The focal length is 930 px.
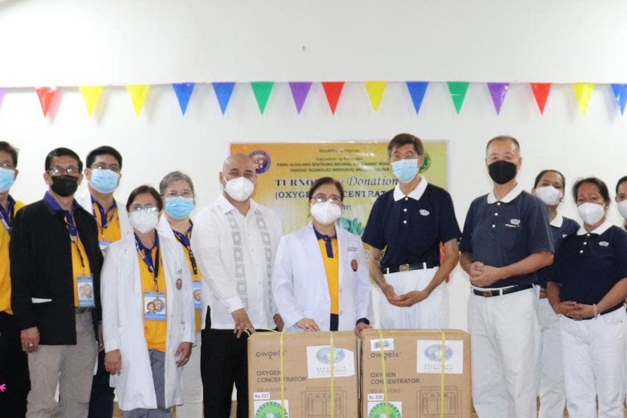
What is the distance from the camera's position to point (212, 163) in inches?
304

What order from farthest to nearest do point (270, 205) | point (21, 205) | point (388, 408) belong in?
point (270, 205), point (21, 205), point (388, 408)

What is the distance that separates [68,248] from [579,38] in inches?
202

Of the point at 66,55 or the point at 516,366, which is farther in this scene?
the point at 66,55

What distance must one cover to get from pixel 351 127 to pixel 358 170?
352mm

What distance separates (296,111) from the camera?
25.2ft

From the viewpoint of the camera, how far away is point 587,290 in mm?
3985

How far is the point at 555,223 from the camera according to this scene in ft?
14.8

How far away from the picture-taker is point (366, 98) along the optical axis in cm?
765

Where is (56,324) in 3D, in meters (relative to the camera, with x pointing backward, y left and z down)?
(-3.83, 1.03, 0.47)

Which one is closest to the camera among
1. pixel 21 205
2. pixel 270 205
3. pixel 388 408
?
pixel 388 408

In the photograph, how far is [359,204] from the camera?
7541mm

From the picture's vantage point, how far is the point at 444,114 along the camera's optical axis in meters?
7.64

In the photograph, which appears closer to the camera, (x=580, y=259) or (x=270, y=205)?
(x=580, y=259)

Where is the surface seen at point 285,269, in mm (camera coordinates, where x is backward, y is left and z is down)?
(-4007, 117, 261)

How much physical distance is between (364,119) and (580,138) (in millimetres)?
1801

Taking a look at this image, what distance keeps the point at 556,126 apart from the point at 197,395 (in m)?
4.31

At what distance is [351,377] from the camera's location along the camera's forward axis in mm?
3494

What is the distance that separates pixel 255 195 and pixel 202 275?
12.0 feet

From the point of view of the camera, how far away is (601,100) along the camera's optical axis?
765cm

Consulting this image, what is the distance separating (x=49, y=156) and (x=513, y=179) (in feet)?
6.36

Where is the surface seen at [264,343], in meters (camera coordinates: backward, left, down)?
(-3.51, 0.18, 0.51)

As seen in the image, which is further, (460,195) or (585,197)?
(460,195)
